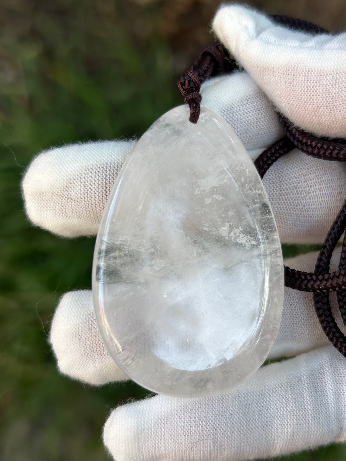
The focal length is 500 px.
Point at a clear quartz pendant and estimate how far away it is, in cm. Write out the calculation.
Pixel: (187, 260)
Edges: (185, 105), (189, 396)
Apparent span = √((189 - 185)² + (396 - 105)²) = 291 px
Real span ≈ 6.0 cm
Depth = focal length × real span / apparent span = 500 × 6.0 / 291 = 10.3 cm
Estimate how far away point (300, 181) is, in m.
0.117
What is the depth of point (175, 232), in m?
0.102
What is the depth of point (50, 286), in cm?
15.3
